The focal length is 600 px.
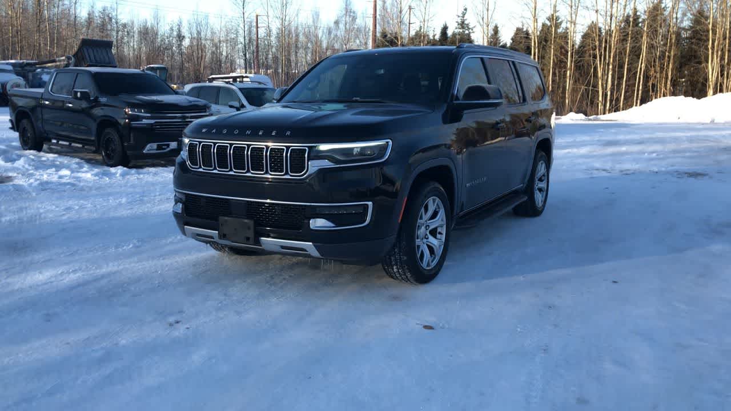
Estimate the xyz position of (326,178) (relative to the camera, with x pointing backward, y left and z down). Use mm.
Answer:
(-3959, 259, -180)

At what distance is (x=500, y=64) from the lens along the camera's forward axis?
6.20 m

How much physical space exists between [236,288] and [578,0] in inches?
1657

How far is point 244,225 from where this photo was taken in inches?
163

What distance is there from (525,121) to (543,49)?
5034 cm

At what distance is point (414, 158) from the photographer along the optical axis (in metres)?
4.29

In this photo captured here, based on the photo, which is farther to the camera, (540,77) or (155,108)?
(155,108)

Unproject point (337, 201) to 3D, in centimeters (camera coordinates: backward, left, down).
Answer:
(-397, 19, -3)

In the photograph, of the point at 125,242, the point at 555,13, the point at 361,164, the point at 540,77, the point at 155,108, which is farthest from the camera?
the point at 555,13

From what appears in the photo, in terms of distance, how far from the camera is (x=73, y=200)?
761 cm

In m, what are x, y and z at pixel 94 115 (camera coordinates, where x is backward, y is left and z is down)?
(-10.89, 4.94, -1.64)

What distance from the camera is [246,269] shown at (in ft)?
16.5

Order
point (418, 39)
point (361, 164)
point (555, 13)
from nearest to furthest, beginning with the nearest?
point (361, 164) < point (555, 13) < point (418, 39)

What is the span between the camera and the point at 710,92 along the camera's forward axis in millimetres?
40094

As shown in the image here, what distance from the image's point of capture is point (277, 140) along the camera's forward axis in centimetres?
405

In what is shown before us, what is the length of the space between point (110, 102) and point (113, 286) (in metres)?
7.11

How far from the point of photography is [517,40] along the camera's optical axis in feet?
162

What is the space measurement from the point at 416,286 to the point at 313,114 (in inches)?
60.5

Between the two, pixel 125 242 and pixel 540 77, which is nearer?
pixel 125 242

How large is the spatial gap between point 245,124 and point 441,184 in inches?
65.0

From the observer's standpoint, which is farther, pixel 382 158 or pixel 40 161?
pixel 40 161

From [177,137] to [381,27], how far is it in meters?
40.8

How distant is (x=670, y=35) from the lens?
144ft
